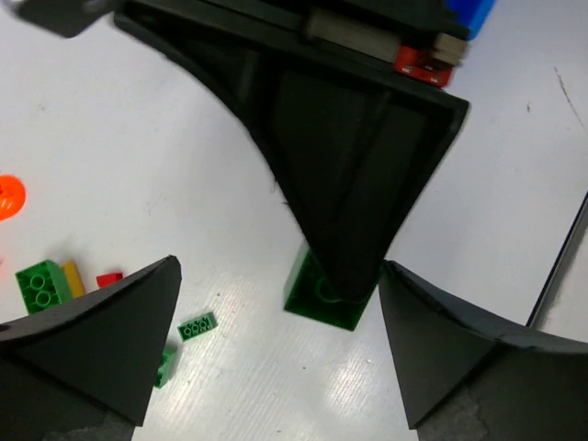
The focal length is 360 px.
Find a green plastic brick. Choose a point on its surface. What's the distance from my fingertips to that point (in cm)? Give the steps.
Where the fingertips would meet: pixel (278, 265), depth: about 14.9 cm
Green plastic brick: pixel (200, 325), depth: about 34.9 cm
Ahead = object depth - fingertip depth = 34.9 - 14.9 = 20.0 cm
Right of the fingertips: about -8.4 cm
Down from the fingertips: about 8.3 cm
Straight-line distance = sqrt(ahead^2 + right^2 + down^2) = sqrt(20.0^2 + (-8.4)^2 + 8.3^2) = 23.2 cm
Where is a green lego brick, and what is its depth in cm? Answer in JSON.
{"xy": [43, 285], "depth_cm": 32.2}
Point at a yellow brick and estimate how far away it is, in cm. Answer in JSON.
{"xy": [70, 270], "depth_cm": 35.3}
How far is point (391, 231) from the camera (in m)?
0.126
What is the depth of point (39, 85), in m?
0.391
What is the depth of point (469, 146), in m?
0.375
